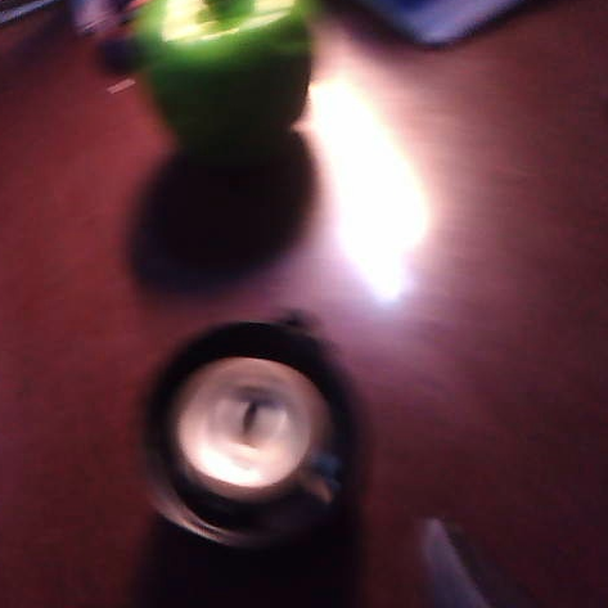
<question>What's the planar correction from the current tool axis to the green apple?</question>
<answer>right 0.2 cm; up 4.6 cm</answer>
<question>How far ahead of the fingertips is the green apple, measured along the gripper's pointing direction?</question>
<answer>approx. 16.4 cm</answer>
